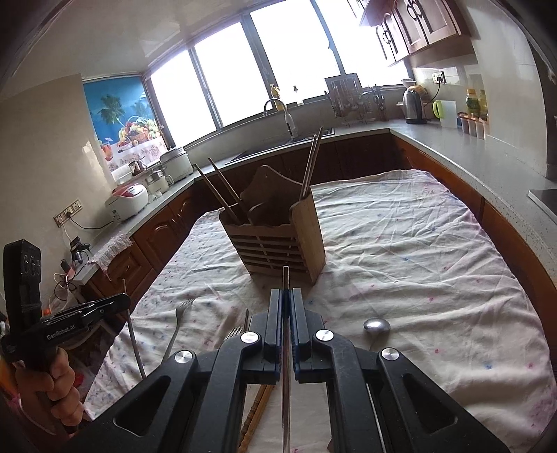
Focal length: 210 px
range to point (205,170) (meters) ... 1.7
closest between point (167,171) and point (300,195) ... point (300,195)
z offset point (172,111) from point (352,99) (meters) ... 0.6
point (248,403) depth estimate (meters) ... 0.2
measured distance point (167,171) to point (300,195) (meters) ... 1.8
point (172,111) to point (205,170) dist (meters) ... 1.1
